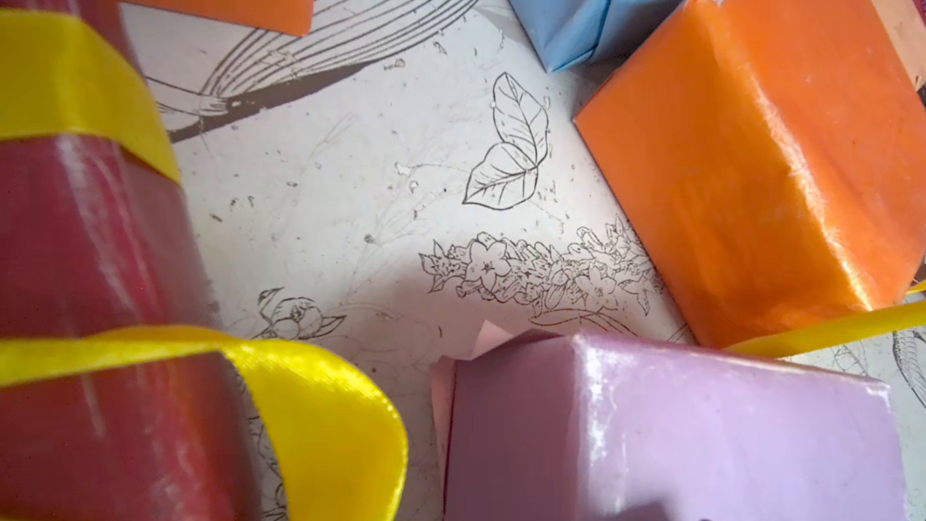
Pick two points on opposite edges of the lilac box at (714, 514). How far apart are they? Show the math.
Physical size ~ 14.2 cm
Edge pixels: (445, 514), (904, 514)
Size in pixels = 904 - 445 = 459 px
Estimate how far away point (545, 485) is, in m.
0.094
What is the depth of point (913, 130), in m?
0.202
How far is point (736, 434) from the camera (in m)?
0.109
